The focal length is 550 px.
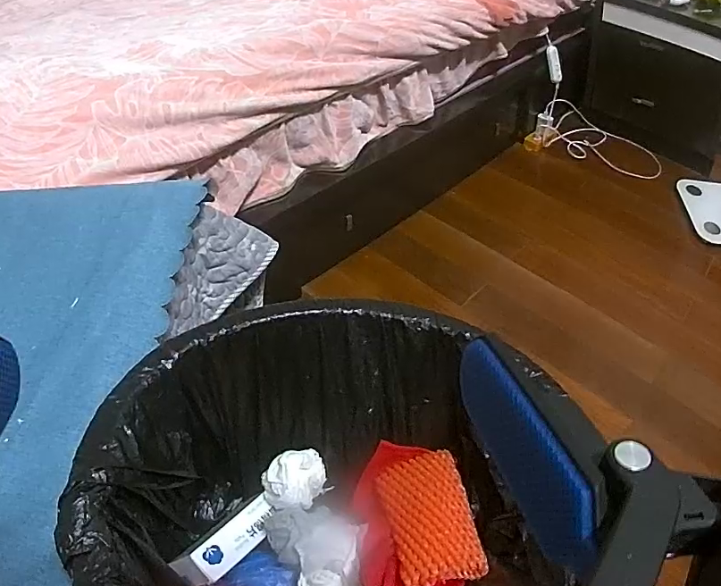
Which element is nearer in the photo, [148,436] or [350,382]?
[148,436]

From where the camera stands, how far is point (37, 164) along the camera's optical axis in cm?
68.1

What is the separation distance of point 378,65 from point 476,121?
426mm

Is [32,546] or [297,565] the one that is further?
[297,565]

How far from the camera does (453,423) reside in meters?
0.447

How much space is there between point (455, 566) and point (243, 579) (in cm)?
16.3

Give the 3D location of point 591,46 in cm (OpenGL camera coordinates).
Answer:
(77.4, 72.8, -151.3)

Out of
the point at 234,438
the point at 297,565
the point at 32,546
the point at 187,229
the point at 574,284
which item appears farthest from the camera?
the point at 574,284

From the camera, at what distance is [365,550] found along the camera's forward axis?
1.208 ft

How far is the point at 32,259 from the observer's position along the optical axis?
1.611ft

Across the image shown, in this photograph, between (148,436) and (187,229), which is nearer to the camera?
(148,436)

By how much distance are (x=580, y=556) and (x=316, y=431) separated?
0.390 m

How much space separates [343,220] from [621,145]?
104.9 centimetres

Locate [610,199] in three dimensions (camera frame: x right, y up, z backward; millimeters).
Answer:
(706, 223, -1400)

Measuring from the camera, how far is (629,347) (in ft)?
3.420

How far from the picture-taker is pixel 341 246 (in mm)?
1193

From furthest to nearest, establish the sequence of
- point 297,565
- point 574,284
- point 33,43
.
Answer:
point 574,284
point 33,43
point 297,565

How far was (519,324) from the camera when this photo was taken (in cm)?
109.7

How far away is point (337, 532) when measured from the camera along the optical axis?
0.379 metres

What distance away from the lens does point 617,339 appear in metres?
1.056

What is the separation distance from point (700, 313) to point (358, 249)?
0.834 meters

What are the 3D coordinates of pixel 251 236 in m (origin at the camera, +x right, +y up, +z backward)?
(-0.137, 0.071, -0.676)

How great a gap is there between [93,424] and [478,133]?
1.275 m
